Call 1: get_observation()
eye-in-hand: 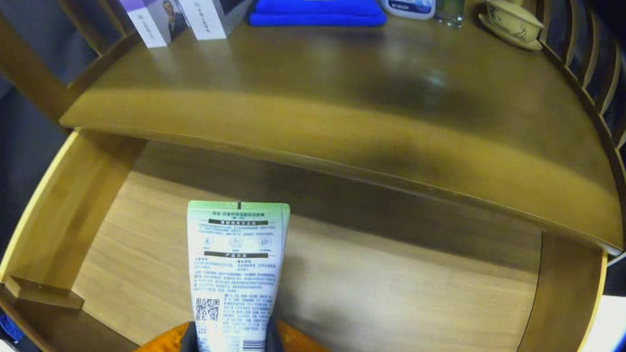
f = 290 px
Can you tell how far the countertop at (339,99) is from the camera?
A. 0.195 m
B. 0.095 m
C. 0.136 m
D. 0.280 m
A
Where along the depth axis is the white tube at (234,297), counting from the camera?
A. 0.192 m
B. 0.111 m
B
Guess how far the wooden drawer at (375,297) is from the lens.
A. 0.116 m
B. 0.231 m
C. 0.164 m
B
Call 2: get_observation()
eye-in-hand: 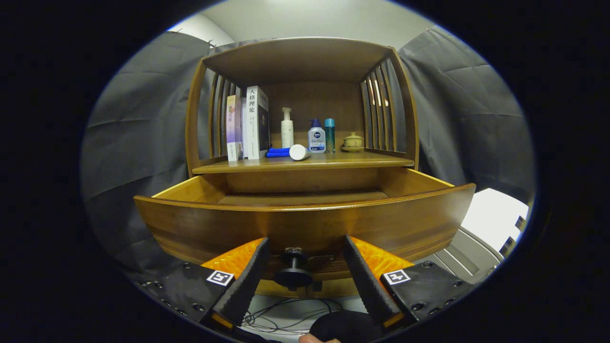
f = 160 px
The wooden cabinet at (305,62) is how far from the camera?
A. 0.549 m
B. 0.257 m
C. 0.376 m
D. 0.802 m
C
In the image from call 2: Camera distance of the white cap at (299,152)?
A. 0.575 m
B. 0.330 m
B
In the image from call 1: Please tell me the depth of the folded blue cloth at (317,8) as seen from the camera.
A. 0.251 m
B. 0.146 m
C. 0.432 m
A
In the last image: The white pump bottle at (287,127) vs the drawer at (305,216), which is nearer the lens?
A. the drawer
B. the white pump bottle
A
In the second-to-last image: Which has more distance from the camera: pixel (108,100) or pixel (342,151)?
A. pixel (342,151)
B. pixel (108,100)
B
